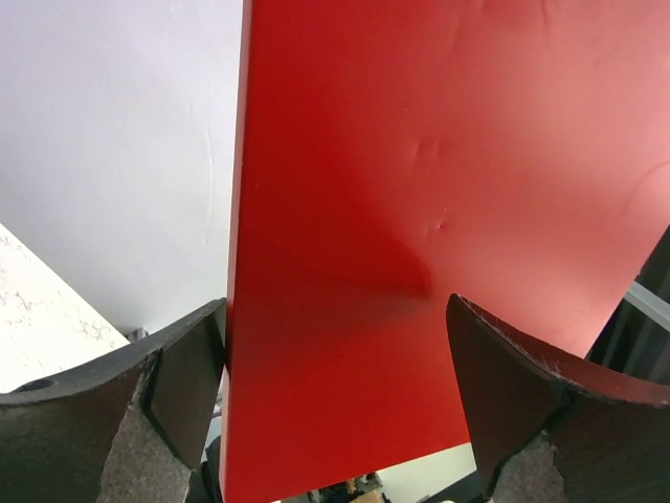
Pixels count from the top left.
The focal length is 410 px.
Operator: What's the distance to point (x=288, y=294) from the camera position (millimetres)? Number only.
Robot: 127
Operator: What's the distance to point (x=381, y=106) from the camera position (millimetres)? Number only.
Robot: 110
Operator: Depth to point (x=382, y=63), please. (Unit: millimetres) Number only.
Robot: 104
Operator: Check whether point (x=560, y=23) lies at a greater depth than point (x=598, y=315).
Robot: No
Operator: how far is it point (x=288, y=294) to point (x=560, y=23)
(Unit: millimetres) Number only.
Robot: 114
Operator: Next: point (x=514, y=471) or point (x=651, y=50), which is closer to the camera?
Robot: point (x=514, y=471)
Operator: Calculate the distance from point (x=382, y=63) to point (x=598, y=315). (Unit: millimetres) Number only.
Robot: 179
